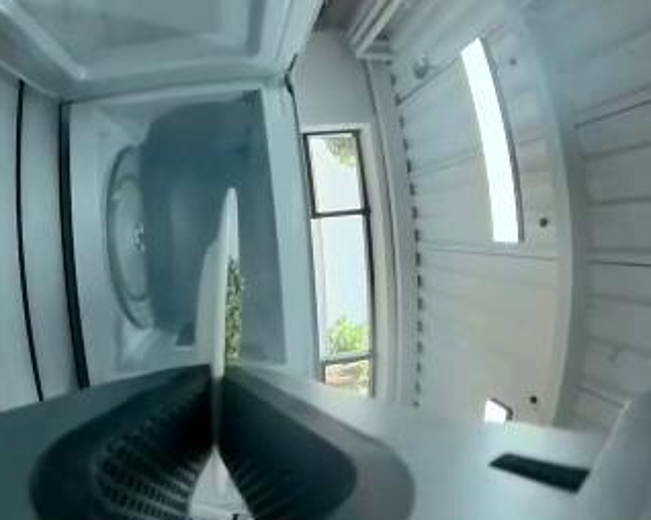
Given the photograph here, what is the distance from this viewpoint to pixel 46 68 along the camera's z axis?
0.418 ft

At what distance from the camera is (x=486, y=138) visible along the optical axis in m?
1.59

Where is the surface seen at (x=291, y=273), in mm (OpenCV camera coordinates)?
(-27, 11, 261)

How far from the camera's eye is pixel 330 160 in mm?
2926

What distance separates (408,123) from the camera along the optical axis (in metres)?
2.75

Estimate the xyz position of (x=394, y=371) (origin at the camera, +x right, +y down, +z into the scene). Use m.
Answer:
(0.683, 1.061, 3.079)

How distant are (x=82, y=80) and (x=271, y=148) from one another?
0.541 ft

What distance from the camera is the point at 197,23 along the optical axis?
147 mm

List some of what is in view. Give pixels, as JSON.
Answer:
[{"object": "plate", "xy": [224, 281]}, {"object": "turntable", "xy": [132, 236]}]

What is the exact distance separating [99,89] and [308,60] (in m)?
3.02

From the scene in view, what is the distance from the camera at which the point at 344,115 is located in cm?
279.0

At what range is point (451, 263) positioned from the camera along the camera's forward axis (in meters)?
2.56

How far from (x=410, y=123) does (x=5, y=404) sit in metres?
3.06

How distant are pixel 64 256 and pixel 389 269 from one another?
2901mm

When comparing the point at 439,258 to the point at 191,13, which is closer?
the point at 191,13

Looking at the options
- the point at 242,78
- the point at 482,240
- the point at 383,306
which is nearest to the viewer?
the point at 242,78

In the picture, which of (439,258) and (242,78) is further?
(439,258)

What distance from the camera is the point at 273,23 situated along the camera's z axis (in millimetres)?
160
